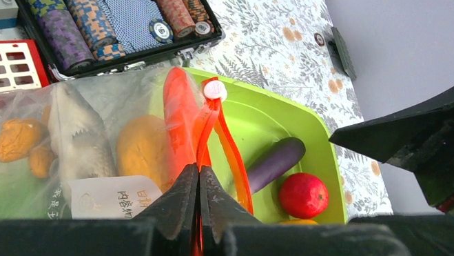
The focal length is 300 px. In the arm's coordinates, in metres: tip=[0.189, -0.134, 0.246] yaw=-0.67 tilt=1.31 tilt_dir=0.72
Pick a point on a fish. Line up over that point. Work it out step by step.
Fish: pixel (80, 143)
Spot straight below the gripper: (80, 216)
Gap right in the picture: about -0.044 m
Gap up in the picture: about 0.029 m
Picture right, in the arm's axes = (cos(yaw), sin(yaw)) = (cos(-0.67), sin(-0.67)) = (0.784, -0.621)
Picture up, in the arm's axes = (-sin(yaw), cos(yaw)) = (0.621, 0.784)
Move = gap right * picture right + gap up * picture up = -0.044 * (0.784, -0.621) + 0.029 * (0.621, 0.784) = (-0.016, 0.050) m
Goal = tip + move = (0.189, -0.134) + (-0.016, 0.050) = (0.173, -0.084) m
Distance to move = sqrt((-0.016)^2 + 0.050^2) = 0.052 m
Lined up already (within 0.02 m)? 0.052 >= 0.02, so no
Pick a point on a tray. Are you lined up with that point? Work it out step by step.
Tray: pixel (264, 117)
Spot straight below the gripper: (80, 216)
Gap right in the picture: about 0.278 m
Gap up in the picture: about 0.184 m
Picture right, in the arm's axes = (cos(yaw), sin(yaw)) = (cos(-0.67), sin(-0.67)) = (0.784, -0.621)
Picture up, in the arm's axes = (-sin(yaw), cos(yaw)) = (0.621, 0.784)
Move = gap right * picture right + gap up * picture up = 0.278 * (0.784, -0.621) + 0.184 * (0.621, 0.784) = (0.332, -0.028) m
Goal = tip + move = (0.189, -0.134) + (0.332, -0.028) = (0.521, -0.162) m
Distance to move = sqrt(0.332^2 + (-0.028)^2) = 0.333 m
Lined up (within 0.02 m)? 0.333 >= 0.02, so no
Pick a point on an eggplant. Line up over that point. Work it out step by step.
Eggplant: pixel (283, 155)
Spot straight below the gripper: (80, 216)
Gap right in the picture: about 0.298 m
Gap up in the picture: about 0.114 m
Picture right, in the arm's axes = (cos(yaw), sin(yaw)) = (cos(-0.67), sin(-0.67)) = (0.784, -0.621)
Picture up, in the arm's axes = (-sin(yaw), cos(yaw)) = (0.621, 0.784)
Move = gap right * picture right + gap up * picture up = 0.298 * (0.784, -0.621) + 0.114 * (0.621, 0.784) = (0.304, -0.096) m
Goal = tip + move = (0.189, -0.134) + (0.304, -0.096) = (0.493, -0.230) m
Distance to move = sqrt(0.304^2 + (-0.096)^2) = 0.319 m
Lined up already (within 0.02 m)? 0.319 >= 0.02, so no
